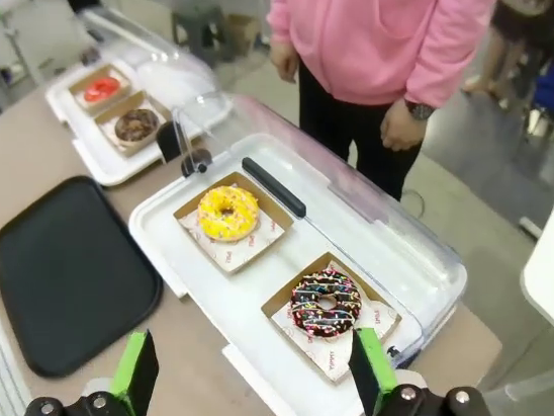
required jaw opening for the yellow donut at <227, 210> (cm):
9.1
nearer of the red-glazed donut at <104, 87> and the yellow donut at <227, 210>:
yellow donut
